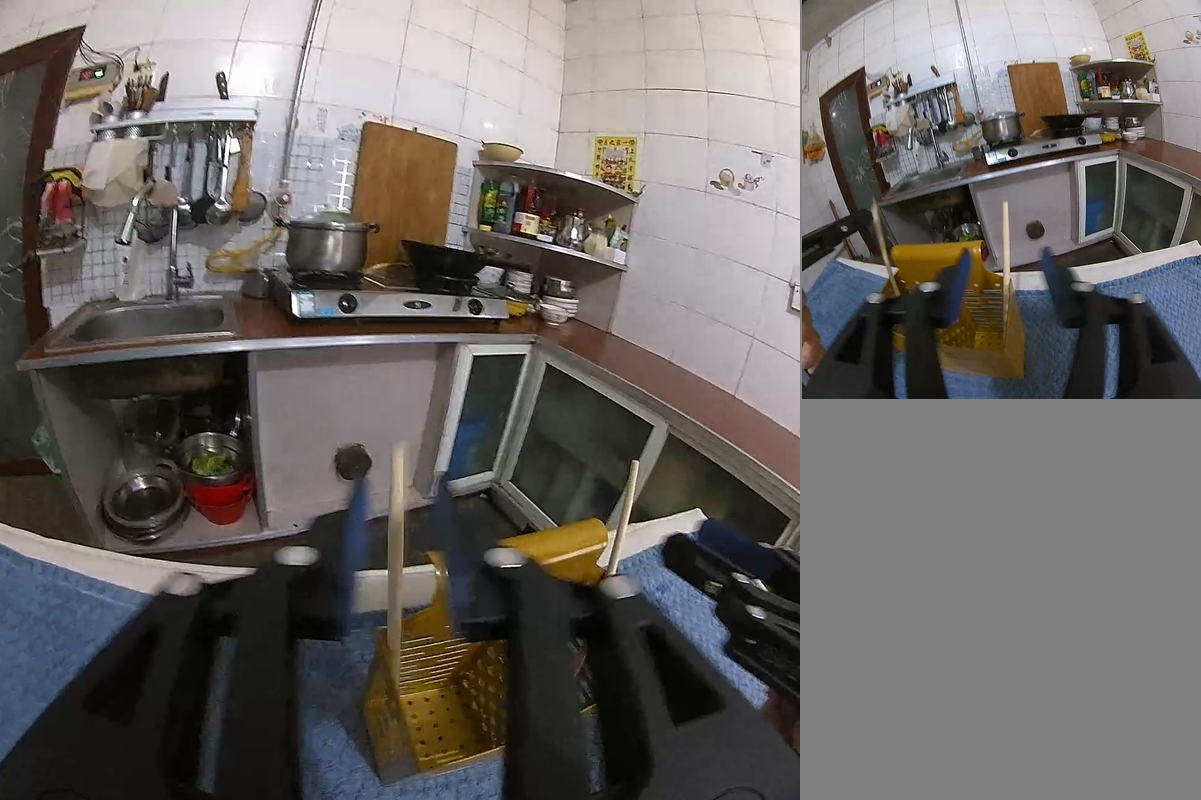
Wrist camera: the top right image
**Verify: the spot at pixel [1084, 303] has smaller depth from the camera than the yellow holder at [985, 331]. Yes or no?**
yes

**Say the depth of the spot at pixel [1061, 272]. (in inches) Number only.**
3.6

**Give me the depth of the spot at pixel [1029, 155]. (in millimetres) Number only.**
1002

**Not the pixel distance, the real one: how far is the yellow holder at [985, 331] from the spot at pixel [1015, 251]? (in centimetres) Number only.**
102.8

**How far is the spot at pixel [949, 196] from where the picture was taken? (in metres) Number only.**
1.070

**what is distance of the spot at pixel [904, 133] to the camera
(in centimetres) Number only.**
121.5

